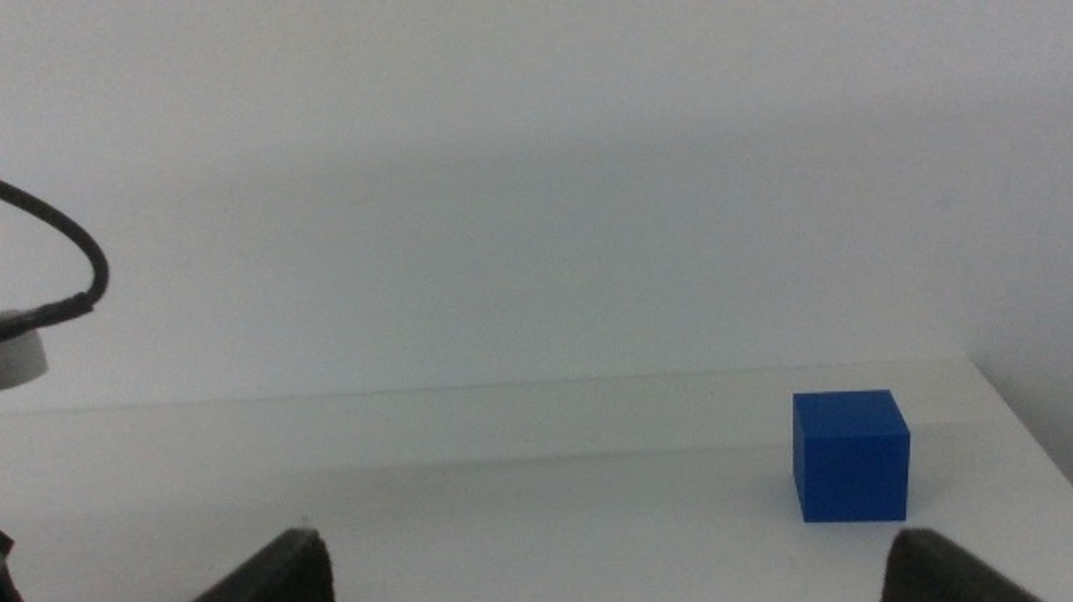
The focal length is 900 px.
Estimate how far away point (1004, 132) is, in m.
0.57
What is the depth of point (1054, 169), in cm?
57.7
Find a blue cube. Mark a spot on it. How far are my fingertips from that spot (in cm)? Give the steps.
Where the fingertips would meet: at (609, 595), depth ≈ 11.9 cm
Blue cube: at (851, 436), depth ≈ 44.0 cm
Ahead = object depth - fingertip depth = 44.0 - 11.9 = 32.1 cm
Right of the fingertips ≈ 13.6 cm
Down from the fingertips ≈ 0.8 cm
Total distance = sqrt(ahead^2 + right^2 + down^2) = sqrt(32.1^2 + 13.6^2 + 0.8^2) = 34.9 cm
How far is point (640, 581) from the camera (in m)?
0.44
